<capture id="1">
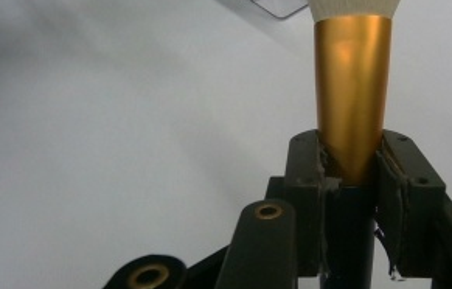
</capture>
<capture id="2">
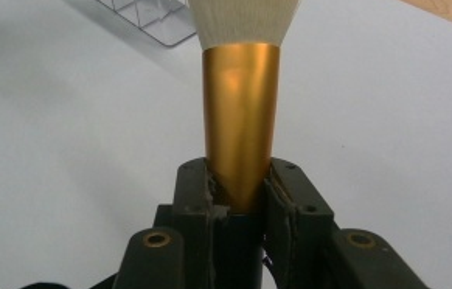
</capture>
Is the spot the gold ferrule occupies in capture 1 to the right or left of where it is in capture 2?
Right.

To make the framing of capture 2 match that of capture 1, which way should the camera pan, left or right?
Left.

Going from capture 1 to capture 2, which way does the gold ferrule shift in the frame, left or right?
Left.

